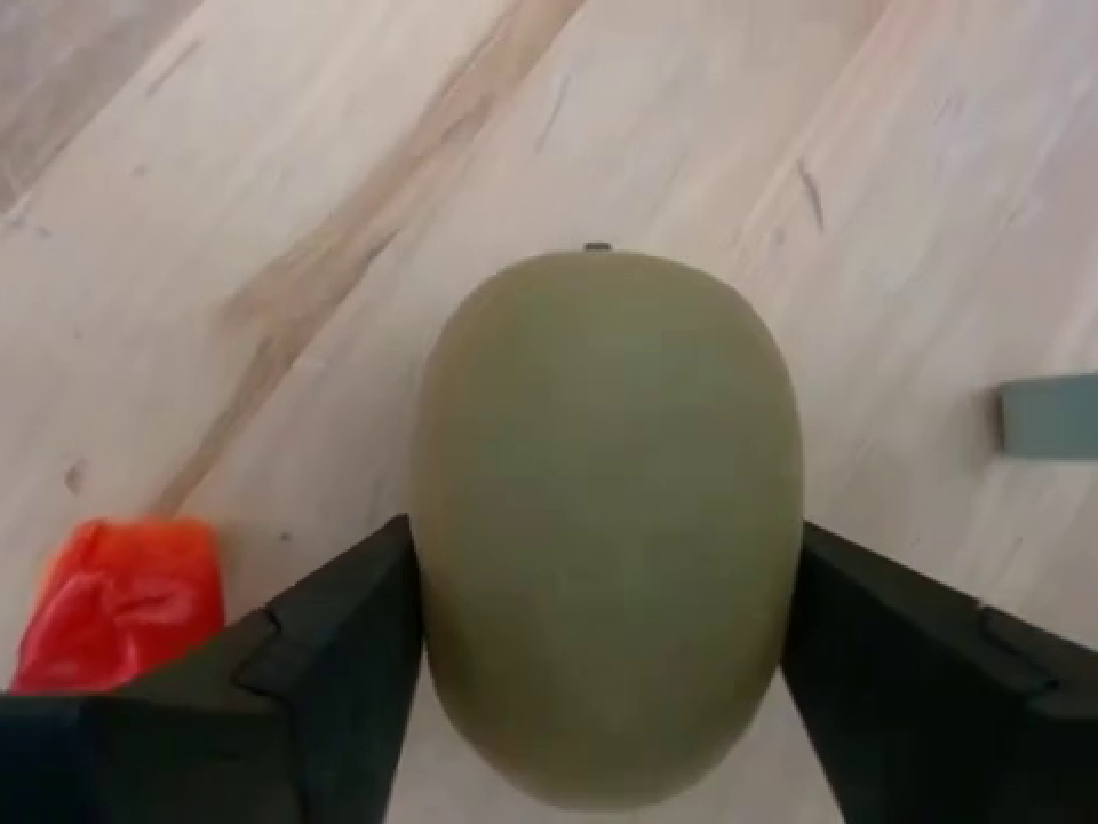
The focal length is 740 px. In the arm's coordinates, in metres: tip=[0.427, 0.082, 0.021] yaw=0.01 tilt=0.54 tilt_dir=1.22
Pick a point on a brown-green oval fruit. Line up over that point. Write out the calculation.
Brown-green oval fruit: pixel (609, 470)
Going straight down, the gripper lands at: (589, 541)
Offset right in the image ≈ -0.007 m (measured parallel to the ground, though from here the point appears right of the landing spot)
Offset up in the image ≈ 0.008 m
Image right, in the arm's axes = (cos(yaw), sin(yaw)) = (cos(0.01), sin(0.01)) = (1.000, 0.010)
Image up, in the arm's axes = (-sin(yaw), cos(yaw)) = (-0.010, 1.000)
Move = offset right × image right + offset up × image up = -0.007 × (1.000, 0.010) + 0.008 × (-0.010, 1.000) = (-0.007, 0.008) m
New position = tip + move = (0.427, 0.082) + (-0.007, 0.008) = (0.420, 0.090) m
Distance to move = √((-0.007)² + 0.008²) = 0.011 m
Lined up to begin with (within 0.02 m)? 0.011 < 0.02, so yes
